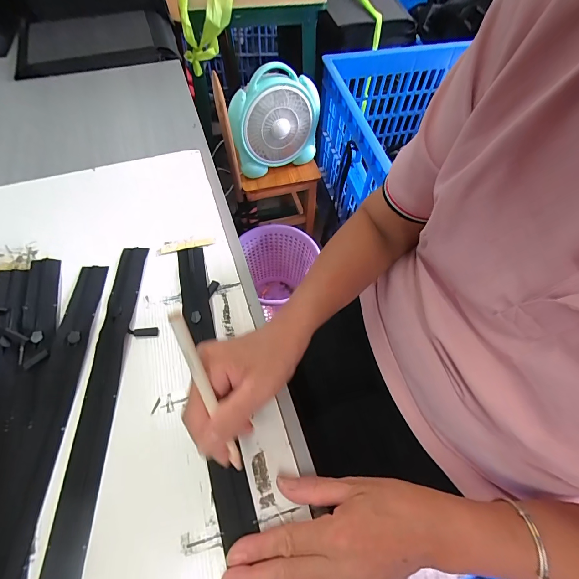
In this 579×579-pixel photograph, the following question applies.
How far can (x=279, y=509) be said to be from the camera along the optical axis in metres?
0.279

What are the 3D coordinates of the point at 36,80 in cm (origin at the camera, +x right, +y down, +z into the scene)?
(-45.4, -37.5, 59.7)

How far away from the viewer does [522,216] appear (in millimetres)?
218

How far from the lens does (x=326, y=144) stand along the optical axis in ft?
3.539

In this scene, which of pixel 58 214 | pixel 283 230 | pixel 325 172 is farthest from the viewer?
pixel 325 172

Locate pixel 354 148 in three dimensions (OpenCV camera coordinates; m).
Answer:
(0.164, -0.359, 0.845)

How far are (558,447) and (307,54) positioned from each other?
978 mm

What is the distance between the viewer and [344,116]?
904mm

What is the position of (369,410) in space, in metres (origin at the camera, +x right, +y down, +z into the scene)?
(0.110, 0.167, 0.457)

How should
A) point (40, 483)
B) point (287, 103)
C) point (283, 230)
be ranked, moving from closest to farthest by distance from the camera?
point (40, 483) → point (287, 103) → point (283, 230)

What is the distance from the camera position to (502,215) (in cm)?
22.7

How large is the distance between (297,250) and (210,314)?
724 millimetres

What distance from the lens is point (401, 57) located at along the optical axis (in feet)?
3.211

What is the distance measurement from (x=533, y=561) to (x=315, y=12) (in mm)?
1001

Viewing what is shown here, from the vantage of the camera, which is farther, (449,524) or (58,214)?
(58,214)

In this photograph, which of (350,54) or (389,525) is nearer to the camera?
(389,525)

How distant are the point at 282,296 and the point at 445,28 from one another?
108.4cm

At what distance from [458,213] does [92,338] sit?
0.362m

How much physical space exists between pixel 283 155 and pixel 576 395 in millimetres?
838

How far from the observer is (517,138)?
205 mm

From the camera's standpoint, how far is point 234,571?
24.9cm

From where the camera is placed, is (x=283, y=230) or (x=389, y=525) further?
(x=283, y=230)

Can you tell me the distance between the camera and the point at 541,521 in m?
0.287
